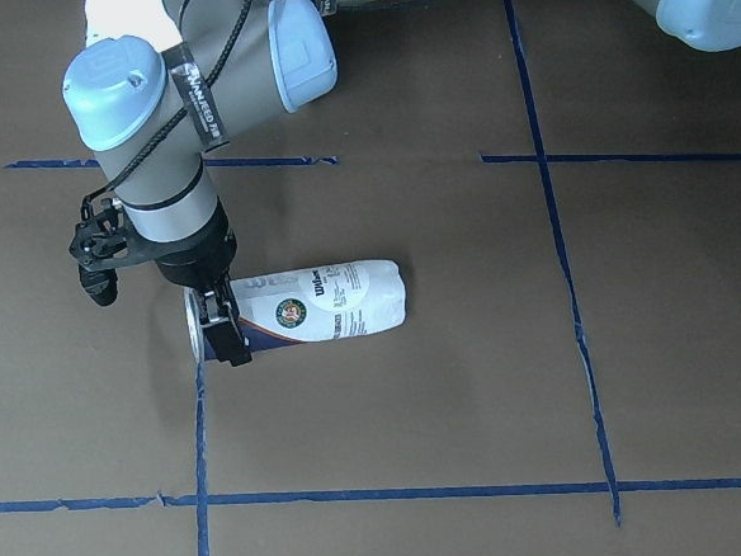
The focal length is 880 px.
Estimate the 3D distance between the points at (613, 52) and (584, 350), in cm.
42.8
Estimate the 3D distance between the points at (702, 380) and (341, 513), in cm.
41.1
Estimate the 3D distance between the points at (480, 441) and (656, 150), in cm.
43.8
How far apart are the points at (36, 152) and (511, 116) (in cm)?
56.1
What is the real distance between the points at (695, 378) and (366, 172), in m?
0.42
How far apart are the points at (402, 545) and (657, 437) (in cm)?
28.9
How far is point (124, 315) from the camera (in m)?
0.92
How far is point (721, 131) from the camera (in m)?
1.05
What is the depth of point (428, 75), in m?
1.07
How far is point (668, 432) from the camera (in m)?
0.88
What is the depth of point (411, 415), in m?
0.88
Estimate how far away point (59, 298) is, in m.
0.92
